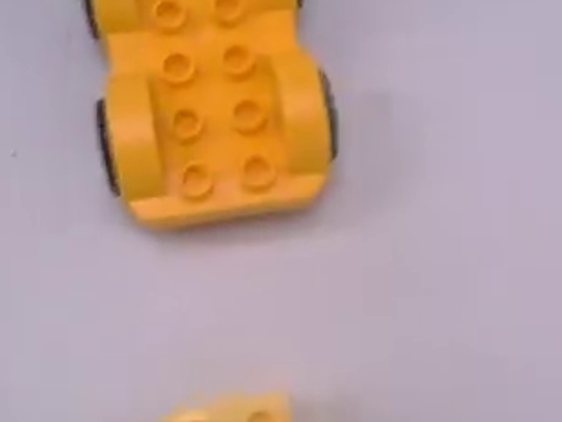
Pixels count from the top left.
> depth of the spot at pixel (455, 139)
About 220 mm
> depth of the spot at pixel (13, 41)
About 219 mm
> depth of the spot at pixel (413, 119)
About 221 mm
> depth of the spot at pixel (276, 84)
About 189 mm
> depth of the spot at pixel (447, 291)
About 206 mm
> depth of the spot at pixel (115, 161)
About 179 mm
